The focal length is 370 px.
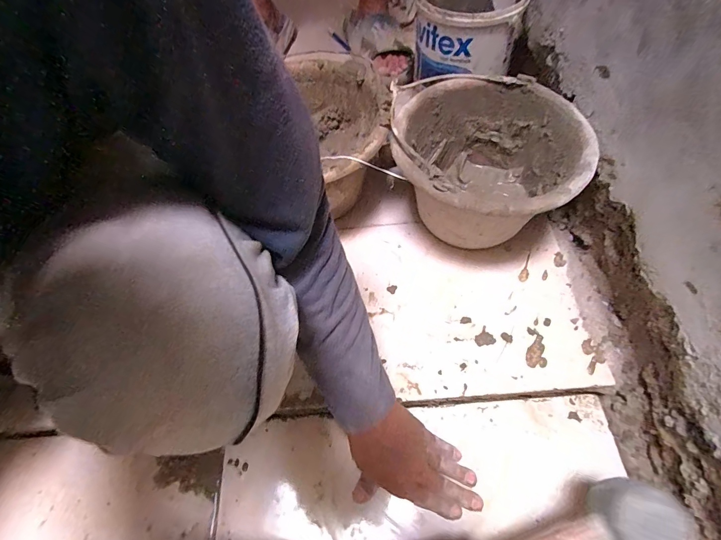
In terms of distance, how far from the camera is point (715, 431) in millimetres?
340

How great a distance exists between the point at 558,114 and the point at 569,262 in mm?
212

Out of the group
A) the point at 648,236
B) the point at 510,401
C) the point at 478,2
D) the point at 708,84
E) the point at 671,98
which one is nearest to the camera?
the point at 708,84

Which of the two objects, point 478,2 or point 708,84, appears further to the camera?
point 478,2

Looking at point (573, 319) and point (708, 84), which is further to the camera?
point (573, 319)

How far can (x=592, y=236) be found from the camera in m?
0.535

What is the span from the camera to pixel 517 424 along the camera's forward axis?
487 millimetres

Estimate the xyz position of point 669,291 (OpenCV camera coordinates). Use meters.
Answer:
(0.316, 0.022, 0.379)

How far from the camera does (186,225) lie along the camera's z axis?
19.9cm

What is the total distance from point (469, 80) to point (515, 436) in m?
0.498

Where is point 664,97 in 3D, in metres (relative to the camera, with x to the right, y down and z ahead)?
(0.296, -0.168, 0.360)

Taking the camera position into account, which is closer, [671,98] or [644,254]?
[671,98]

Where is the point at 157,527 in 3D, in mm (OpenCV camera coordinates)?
(-248, 316, 454)

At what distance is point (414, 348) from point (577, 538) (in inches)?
9.75

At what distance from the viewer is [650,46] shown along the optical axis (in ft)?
1.245

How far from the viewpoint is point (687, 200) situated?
351 mm

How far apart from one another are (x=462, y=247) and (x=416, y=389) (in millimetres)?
227

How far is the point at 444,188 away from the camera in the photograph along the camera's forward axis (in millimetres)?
431

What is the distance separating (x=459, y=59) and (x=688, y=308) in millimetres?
504

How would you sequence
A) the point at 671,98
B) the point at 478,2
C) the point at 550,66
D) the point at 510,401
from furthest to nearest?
the point at 478,2 → the point at 550,66 → the point at 510,401 → the point at 671,98

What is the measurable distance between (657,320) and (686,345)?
0.185 feet

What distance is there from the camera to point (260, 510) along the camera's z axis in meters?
0.451

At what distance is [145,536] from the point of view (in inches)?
17.75
